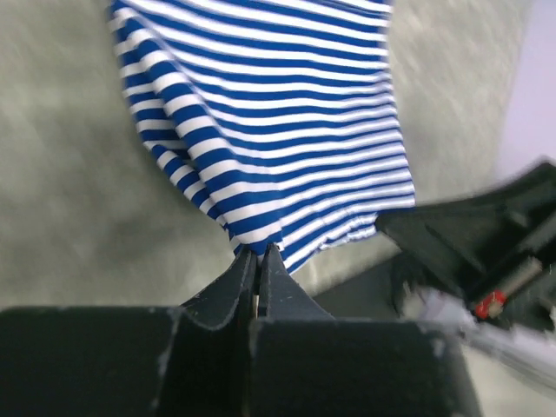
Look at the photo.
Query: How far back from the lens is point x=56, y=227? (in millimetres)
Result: 162 millimetres
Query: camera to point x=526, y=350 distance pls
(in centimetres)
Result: 60.5 centimetres
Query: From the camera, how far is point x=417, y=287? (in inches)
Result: 18.9 inches
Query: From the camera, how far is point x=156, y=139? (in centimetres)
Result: 17.4 centimetres
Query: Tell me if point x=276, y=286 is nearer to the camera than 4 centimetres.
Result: no
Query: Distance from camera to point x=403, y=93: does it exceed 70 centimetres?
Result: no
